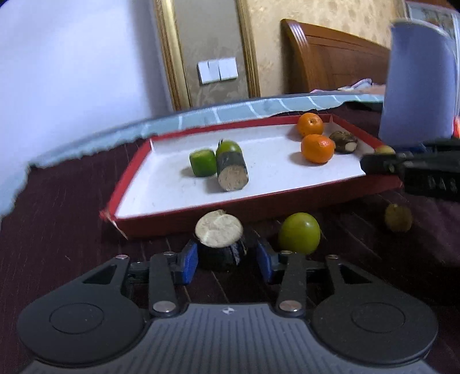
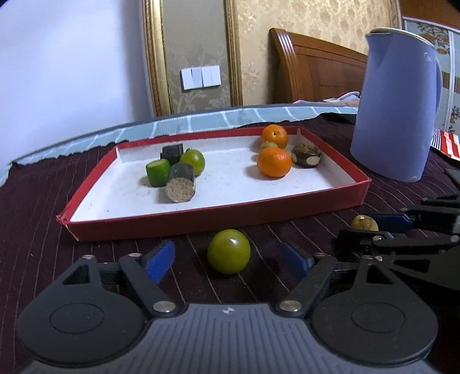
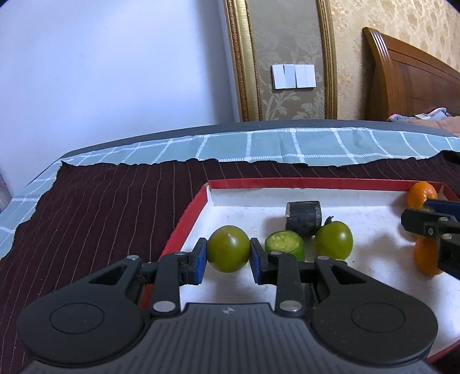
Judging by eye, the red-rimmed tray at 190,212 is 19.9 cm from the camera.
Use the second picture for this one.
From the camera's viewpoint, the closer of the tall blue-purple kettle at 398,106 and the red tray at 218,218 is the red tray.
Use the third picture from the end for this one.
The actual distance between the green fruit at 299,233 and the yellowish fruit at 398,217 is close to 10.3 cm.
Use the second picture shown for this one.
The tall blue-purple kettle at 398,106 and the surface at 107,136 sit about 63.0 cm from each other.
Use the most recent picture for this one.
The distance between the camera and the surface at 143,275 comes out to 9.0 cm.
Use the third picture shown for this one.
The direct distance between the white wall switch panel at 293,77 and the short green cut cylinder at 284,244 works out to 70.2 cm.
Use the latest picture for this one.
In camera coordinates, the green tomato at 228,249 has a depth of 13.3 cm.
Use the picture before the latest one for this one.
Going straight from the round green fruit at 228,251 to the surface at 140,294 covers 8.8 cm.
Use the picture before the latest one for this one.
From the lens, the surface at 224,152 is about 33.8 cm away.
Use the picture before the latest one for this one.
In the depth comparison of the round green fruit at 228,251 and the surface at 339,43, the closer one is the round green fruit at 228,251.
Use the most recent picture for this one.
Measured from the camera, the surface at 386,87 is 65.3 cm away.
